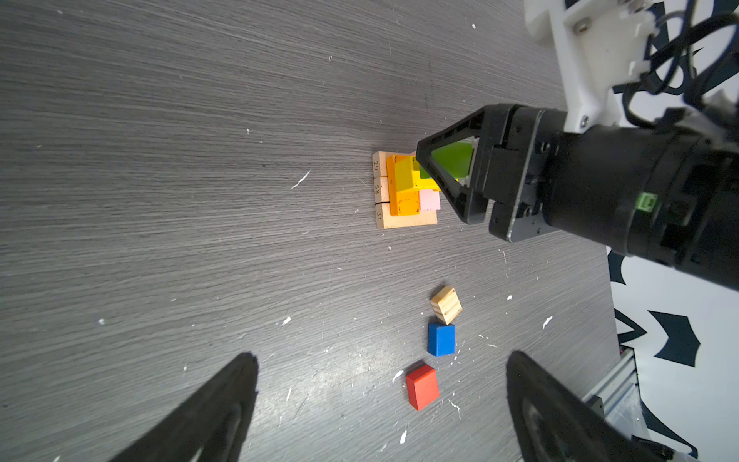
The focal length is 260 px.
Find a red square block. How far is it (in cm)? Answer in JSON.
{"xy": [422, 382], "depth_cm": 27.4}
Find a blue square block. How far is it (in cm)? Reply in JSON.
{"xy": [442, 337], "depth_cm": 29.4}
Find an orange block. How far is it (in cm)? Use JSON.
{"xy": [404, 201], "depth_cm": 26.3}
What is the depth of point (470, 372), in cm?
33.2
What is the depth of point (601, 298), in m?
0.55
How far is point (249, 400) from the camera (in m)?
0.09
